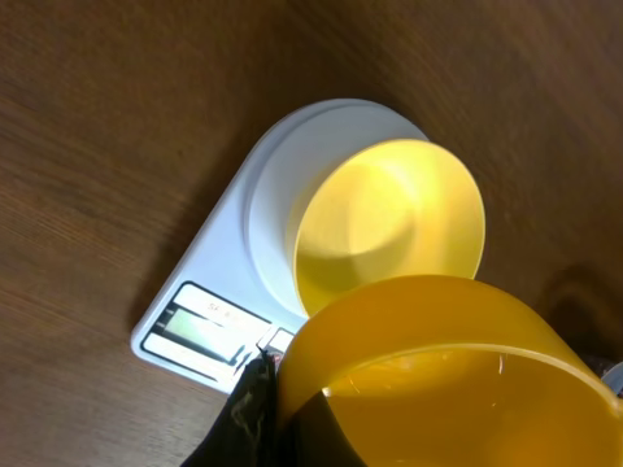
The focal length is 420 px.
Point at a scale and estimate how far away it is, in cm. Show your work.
Pixel: (225, 311)
Edges: (185, 375), (367, 102)
Size in pixels = sqrt((367 - 185)^2 + (375 - 102)^2) = 328 px
Real size: about 21.0 cm
Distance from the camera = focal length * real size / size in pixels = 420 * 21.0 / 328 = 26.9 cm
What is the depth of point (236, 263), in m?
0.26
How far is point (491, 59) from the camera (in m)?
0.32
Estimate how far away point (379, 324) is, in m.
0.08
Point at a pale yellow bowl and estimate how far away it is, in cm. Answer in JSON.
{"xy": [392, 225], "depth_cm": 27.3}
